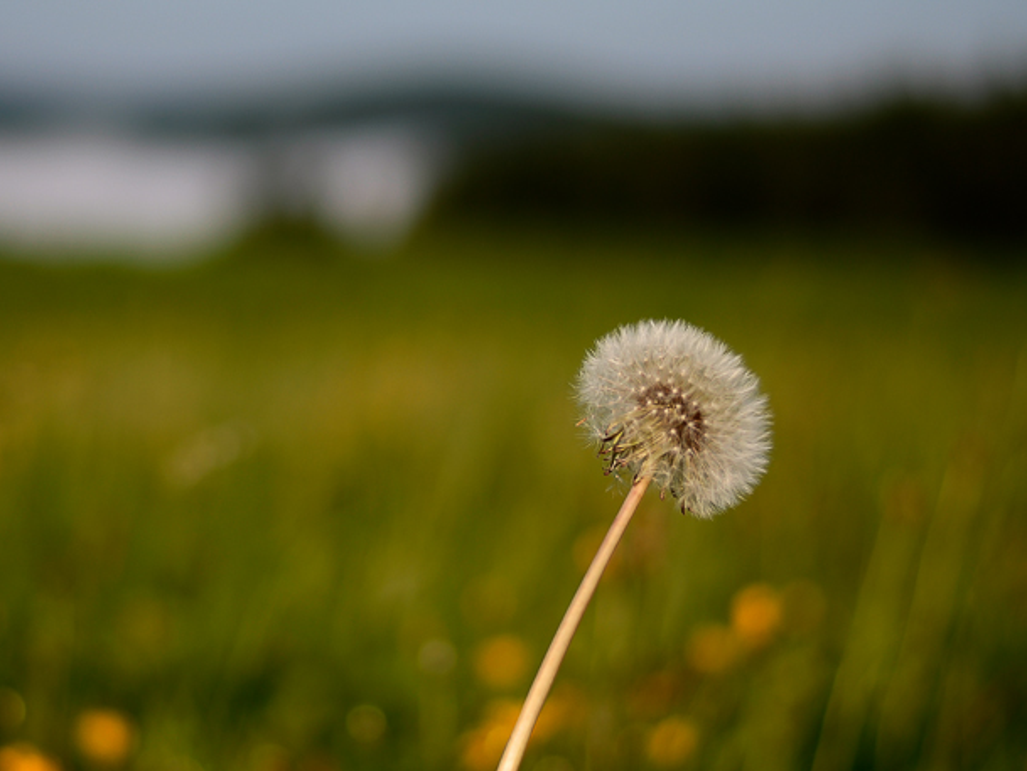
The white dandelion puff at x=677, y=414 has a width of 1.7 in.
